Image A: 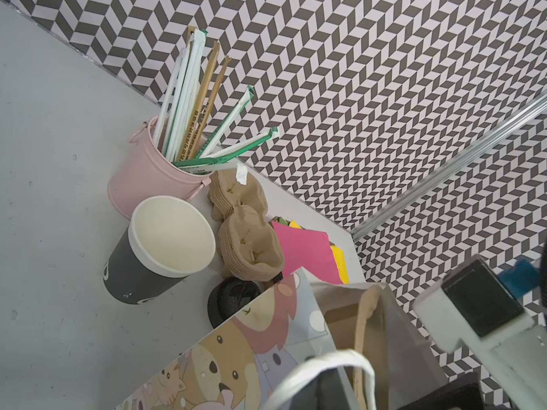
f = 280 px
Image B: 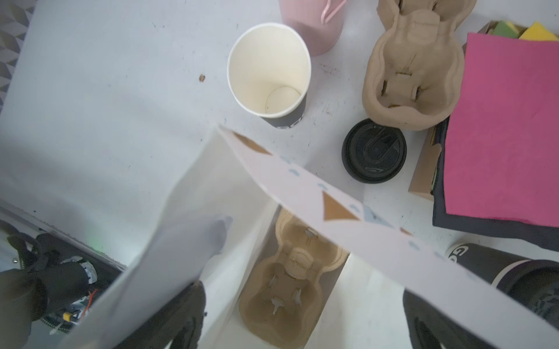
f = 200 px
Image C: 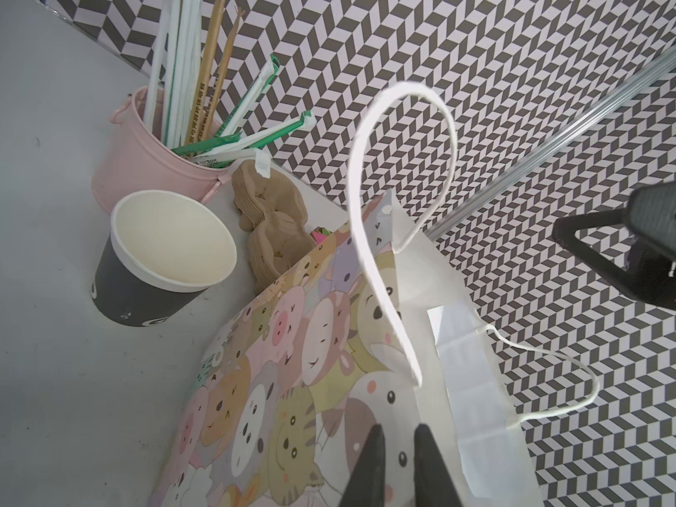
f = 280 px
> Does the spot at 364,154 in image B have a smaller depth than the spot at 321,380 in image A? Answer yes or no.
no
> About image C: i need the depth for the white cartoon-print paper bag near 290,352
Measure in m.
0.19 m
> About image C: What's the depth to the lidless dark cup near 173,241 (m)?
0.31 m
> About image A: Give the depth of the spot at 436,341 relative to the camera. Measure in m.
0.14 m
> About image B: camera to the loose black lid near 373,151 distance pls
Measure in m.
0.28 m
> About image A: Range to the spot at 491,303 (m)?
0.13 m
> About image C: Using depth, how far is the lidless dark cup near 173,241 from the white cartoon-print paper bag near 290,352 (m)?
0.19 m
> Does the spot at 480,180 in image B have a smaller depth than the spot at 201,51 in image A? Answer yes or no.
yes
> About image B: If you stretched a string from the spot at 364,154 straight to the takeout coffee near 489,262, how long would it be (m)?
0.18 m
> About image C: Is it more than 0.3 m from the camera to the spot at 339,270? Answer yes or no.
no
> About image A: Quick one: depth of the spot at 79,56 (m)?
0.54 m
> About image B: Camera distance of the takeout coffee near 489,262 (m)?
0.22 m
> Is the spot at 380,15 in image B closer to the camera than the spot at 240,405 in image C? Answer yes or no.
no
